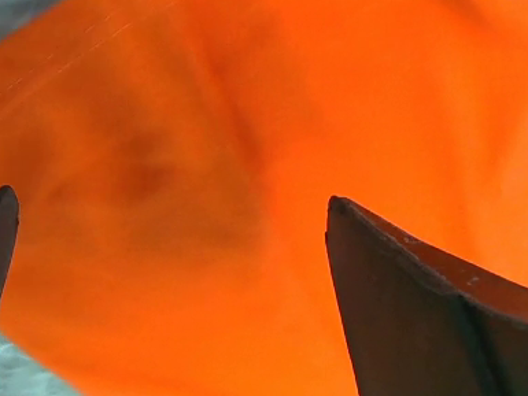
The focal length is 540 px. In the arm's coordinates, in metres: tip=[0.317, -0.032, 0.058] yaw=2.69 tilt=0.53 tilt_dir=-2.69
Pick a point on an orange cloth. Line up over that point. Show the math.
Orange cloth: at (390, 29)
Where the gripper would land: (130, 133)
Offset right in the picture ≈ 0.097 m
Offset up in the picture ≈ 0.031 m
Picture right, in the arm's axes = (cos(yaw), sin(yaw)) = (cos(2.69), sin(2.69)) = (-0.900, 0.436)
Picture up, in the arm's axes = (-sin(yaw), cos(yaw)) = (-0.436, -0.900)
Move = offset right × picture right + offset up × picture up = 0.097 × (-0.900, 0.436) + 0.031 × (-0.436, -0.900) = (-0.101, 0.014) m
New position = tip + move = (0.317, -0.032) + (-0.101, 0.014) = (0.216, -0.018) m
Distance to move = √((-0.101)² + 0.014²) = 0.102 m
Lined up before the move (within 0.02 m)? 0.102 ≥ 0.02, so no
